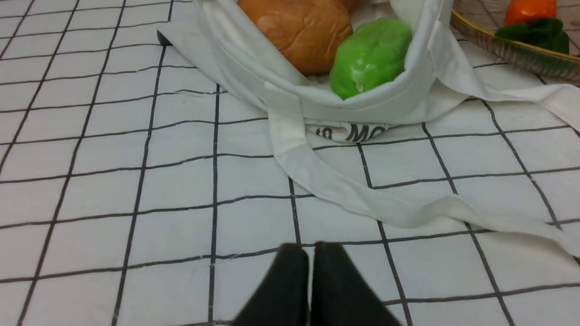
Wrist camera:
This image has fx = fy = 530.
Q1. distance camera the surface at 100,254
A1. 29.4 centimeters.

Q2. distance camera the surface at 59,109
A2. 39.2 centimeters.

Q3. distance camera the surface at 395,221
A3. 29.9 centimeters.

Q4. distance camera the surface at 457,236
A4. 29.2 centimeters.

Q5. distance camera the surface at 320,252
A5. 11.1 centimeters.

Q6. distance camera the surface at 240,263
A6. 28.6 centimeters.

